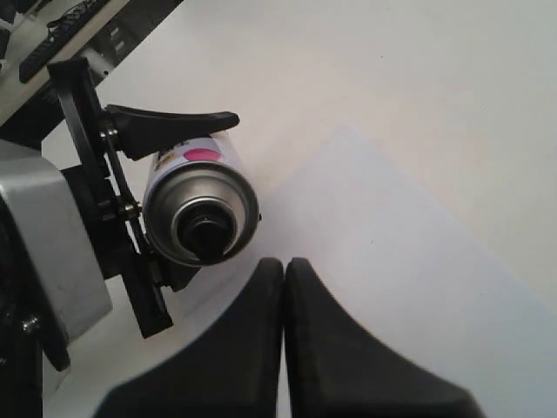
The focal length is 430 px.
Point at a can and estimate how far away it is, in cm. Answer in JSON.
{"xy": [200, 200], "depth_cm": 22.6}
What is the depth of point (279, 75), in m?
0.522
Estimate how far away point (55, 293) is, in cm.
18.7
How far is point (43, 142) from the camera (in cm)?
86.6
